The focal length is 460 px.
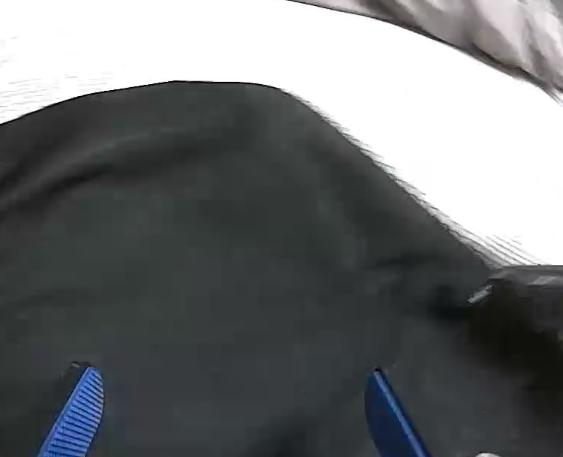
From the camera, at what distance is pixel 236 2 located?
562 millimetres

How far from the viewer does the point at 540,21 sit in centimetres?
63.1

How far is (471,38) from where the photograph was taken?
0.668 meters

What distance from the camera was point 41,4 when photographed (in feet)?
1.447

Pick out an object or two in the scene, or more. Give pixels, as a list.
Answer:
- black pants [111,260]
